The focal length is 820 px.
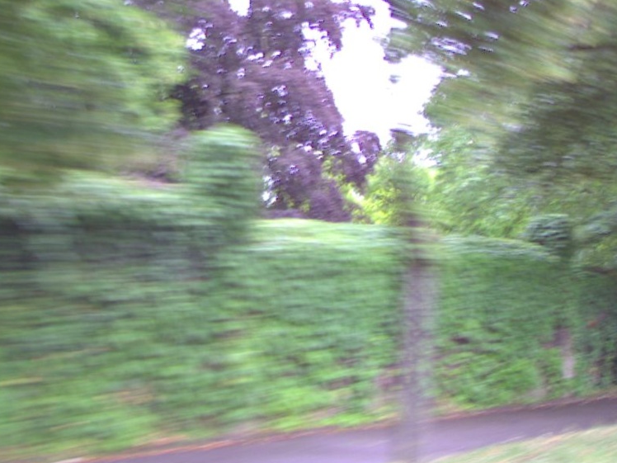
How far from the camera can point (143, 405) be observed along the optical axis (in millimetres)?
8340

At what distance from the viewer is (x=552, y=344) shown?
15979 millimetres

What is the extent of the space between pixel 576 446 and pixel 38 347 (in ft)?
18.6

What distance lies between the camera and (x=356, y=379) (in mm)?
11252

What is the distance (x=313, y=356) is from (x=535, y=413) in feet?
15.0

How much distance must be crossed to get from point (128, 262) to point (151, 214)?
545 millimetres

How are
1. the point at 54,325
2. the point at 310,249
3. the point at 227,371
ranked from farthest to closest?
the point at 310,249, the point at 227,371, the point at 54,325

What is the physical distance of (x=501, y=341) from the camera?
1408 centimetres

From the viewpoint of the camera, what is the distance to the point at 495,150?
13570mm

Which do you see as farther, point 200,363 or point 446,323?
point 446,323

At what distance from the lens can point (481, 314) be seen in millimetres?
13685

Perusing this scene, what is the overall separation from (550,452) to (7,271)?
5764 mm

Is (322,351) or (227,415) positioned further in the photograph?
(322,351)

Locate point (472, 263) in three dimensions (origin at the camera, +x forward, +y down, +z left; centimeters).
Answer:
(1343, 51, -250)

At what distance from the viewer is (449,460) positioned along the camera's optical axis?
7842mm

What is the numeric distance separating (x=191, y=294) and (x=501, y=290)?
671cm

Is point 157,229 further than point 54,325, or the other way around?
point 157,229

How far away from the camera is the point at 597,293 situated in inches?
682

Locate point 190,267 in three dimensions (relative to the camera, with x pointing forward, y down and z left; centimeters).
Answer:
(908, 38, 131)

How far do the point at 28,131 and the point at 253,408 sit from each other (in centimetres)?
489

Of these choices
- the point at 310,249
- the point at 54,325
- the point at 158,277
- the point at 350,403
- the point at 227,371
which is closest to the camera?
the point at 54,325

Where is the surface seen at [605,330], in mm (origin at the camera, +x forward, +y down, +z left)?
(17500, 1954, -5854)

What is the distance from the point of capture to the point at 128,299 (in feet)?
26.8
